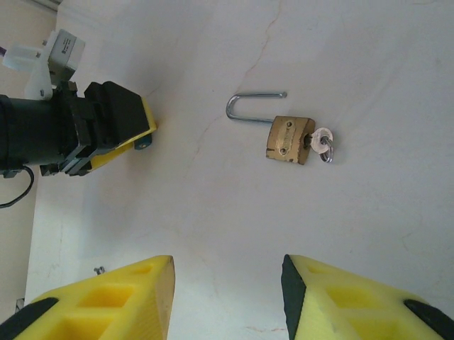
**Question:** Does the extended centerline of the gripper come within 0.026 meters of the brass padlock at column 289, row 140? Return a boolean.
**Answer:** false

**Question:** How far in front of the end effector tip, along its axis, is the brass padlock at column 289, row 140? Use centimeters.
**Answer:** approx. 9.8 centimeters

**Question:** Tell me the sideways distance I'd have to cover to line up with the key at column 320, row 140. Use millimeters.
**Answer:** 57 millimeters to the right

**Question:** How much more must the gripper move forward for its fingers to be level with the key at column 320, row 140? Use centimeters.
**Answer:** approx. 9.3 centimeters

